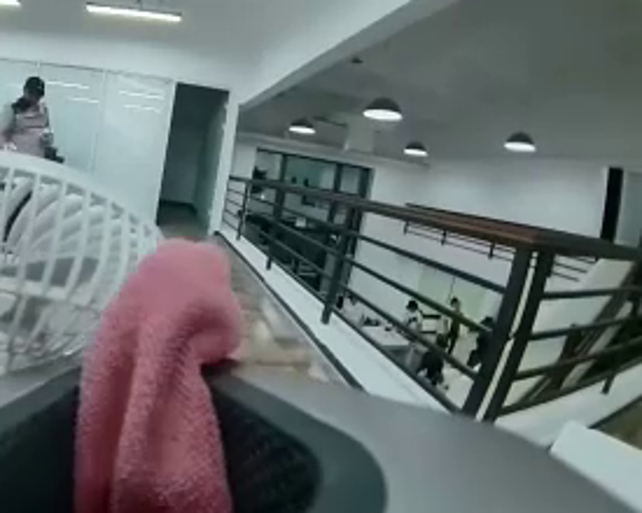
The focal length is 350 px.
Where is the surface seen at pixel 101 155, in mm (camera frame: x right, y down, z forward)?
(-3097, -1429, 4267)

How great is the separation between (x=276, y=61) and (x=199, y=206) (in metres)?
2.885

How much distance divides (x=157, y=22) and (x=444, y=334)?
8.375 metres

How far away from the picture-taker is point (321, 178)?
795.7 cm

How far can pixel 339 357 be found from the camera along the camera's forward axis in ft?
7.176

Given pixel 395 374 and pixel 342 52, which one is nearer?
pixel 395 374

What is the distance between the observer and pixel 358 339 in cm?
245.1

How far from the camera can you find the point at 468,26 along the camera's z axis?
4082 mm

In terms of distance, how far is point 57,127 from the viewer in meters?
3.847

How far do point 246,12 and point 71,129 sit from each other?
3.240 m

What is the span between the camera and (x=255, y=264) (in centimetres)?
382.6

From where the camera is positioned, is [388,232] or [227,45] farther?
[388,232]

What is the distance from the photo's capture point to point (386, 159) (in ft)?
25.294

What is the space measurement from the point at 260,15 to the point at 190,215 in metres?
3.437

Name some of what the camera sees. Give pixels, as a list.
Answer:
- pink cloth (152, 446)

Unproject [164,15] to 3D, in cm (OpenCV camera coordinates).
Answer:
(-160.5, -283.1, 321.9)

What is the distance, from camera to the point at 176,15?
328.7 centimetres
